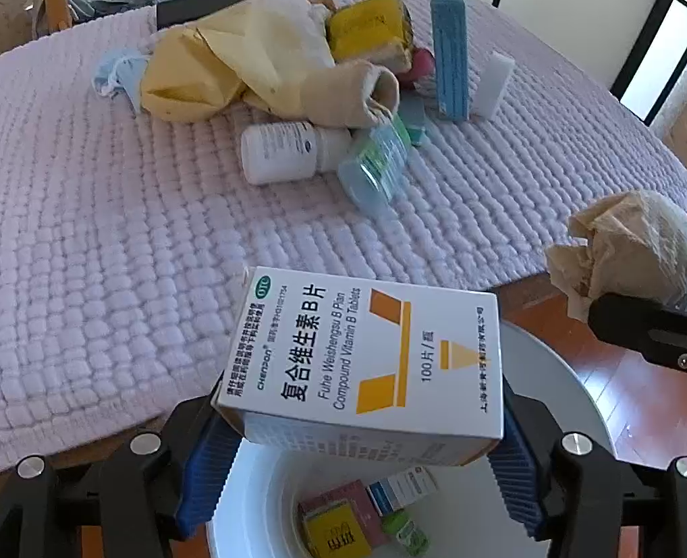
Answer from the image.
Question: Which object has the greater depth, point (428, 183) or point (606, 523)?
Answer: point (428, 183)

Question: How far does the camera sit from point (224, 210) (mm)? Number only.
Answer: 207

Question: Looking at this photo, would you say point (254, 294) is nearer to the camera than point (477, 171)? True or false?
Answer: true

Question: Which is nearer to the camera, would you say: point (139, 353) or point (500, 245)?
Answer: point (139, 353)

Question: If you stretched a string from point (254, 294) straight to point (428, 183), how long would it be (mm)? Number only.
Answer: 172

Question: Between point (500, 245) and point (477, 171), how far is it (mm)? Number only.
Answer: 58

